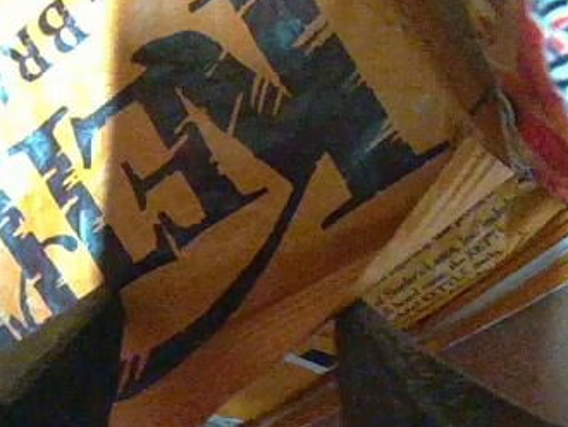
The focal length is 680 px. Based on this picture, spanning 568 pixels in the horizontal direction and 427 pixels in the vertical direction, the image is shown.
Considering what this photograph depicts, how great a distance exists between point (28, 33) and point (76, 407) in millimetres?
71

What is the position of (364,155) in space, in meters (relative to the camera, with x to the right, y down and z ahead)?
(0.015, -0.011, 0.128)

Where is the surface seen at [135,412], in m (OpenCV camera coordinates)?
(-0.034, 0.045, 0.151)

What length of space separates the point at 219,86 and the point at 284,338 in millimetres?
54

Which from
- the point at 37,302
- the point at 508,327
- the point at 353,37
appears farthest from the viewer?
the point at 508,327

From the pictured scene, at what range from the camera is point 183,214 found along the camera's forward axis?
13.3 centimetres

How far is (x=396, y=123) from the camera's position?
0.411 ft

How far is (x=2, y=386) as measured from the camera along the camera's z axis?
90 millimetres

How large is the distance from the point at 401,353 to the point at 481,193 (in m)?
0.037

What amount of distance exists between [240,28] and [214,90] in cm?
1.2

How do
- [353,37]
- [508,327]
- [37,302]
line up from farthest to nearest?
[508,327] > [37,302] > [353,37]

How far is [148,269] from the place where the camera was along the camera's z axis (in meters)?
0.137

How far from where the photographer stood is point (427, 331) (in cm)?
15.5

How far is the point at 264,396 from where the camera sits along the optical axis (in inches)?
6.08

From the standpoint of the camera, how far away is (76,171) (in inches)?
5.28

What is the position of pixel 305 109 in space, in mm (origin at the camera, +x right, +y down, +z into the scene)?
(4, -19, 126)

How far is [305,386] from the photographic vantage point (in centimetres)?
15.4

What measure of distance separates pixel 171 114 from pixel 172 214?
20 millimetres

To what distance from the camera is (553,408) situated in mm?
167

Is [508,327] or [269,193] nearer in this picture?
[269,193]

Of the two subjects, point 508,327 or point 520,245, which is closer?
point 520,245

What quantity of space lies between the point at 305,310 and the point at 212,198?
0.030 metres

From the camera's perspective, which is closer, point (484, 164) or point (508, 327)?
point (484, 164)
